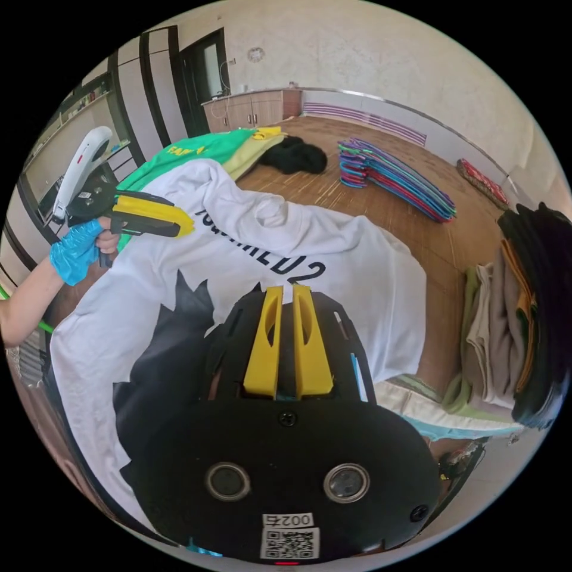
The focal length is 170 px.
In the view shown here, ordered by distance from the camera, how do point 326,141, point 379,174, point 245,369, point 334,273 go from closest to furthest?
point 245,369
point 334,273
point 379,174
point 326,141

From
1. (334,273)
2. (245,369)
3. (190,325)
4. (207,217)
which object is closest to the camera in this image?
(245,369)

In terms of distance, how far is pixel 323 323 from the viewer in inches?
3.39

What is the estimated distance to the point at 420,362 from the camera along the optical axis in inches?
8.49

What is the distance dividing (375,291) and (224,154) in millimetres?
596

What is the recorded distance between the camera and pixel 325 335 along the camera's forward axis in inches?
3.14

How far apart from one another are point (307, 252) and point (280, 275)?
0.068 metres

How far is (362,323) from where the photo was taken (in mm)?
217

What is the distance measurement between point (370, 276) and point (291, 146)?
52.8 centimetres

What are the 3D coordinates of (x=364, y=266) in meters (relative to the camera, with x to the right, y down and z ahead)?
(0.132, -0.037, 0.268)

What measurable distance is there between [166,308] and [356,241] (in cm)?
36.0

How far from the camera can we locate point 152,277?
0.885ft

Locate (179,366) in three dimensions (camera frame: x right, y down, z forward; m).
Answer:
(-0.136, 0.097, 0.167)

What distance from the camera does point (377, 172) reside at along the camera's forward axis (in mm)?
428

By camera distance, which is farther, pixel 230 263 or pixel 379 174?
pixel 379 174

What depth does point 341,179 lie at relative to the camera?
18.08 inches

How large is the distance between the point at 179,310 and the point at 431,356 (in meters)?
0.443

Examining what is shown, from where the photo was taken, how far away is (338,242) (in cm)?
29.4

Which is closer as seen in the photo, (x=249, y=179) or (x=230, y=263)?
(x=230, y=263)

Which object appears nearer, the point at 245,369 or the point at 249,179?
the point at 245,369

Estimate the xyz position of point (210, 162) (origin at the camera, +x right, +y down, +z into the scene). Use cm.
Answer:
(-18.5, -29.6, 30.1)

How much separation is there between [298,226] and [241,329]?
0.898ft

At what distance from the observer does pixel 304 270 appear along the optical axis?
0.286 meters
